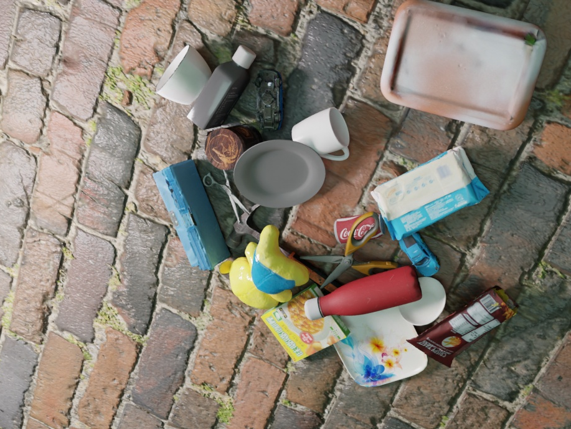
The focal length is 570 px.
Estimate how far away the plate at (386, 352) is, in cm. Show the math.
Edge pixels: (340, 357), (417, 333)
Actual span across the line of sight ≈ 17.6 cm
Span in the image = sqrt((417 - 340)^2 + (357 - 333)^2) = 81 px
Depth = focal length * actual span / span in the image = 570 * 17.6 / 81 = 123.9 cm
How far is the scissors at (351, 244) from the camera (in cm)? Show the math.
Edge pixels: (300, 257), (384, 233)
Actual span across the line of sight ≈ 17.6 cm
Span in the image = sqrt((384 - 300)^2 + (257 - 233)^2) = 87 px
Depth = focal length * actual span / span in the image = 570 * 17.6 / 87 = 115.3 cm
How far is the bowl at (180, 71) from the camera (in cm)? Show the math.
Edge pixels: (194, 48), (163, 97)
Actual span across the line of sight ≈ 11.5 cm
Span in the image = sqrt((194 - 163)^2 + (97 - 48)^2) = 58 px
Depth = focal length * actual span / span in the image = 570 * 11.5 / 58 = 113.0 cm
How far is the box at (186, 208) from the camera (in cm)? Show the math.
Edge pixels: (169, 165), (213, 269)
Actual span across the line of sight ≈ 24.0 cm
Span in the image = sqrt((213 - 169)^2 + (269 - 165)^2) = 113 px
Depth = focal length * actual span / span in the image = 570 * 24.0 / 113 = 121.1 cm
